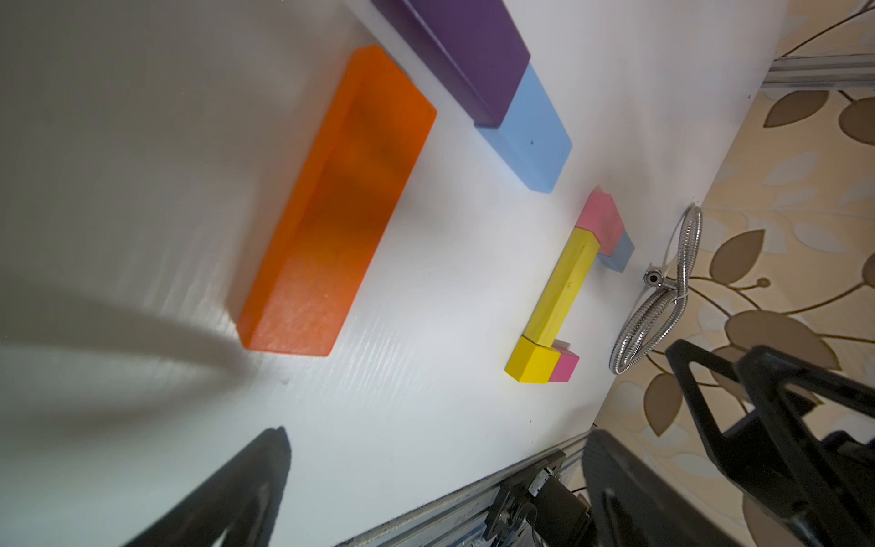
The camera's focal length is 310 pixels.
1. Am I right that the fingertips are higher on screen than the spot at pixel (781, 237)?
No.
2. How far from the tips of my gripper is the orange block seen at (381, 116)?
9.6 cm.
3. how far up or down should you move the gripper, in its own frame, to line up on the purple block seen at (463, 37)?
Up by 10.7 cm.
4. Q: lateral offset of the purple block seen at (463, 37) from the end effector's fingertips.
Right by 0.8 cm.
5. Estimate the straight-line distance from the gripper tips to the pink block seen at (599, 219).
20.0 cm.
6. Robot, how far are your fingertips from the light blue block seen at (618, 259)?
26.5 cm.
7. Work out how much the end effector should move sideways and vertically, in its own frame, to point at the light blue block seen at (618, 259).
Right by 17.1 cm / down by 3.1 cm.
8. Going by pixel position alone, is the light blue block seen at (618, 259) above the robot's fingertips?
Yes.
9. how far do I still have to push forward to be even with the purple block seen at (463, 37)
5.8 cm.
